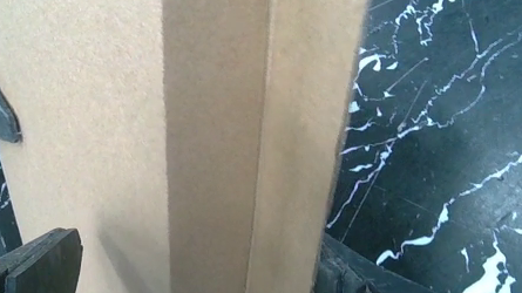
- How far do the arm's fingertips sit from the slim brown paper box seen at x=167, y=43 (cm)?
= 7.1
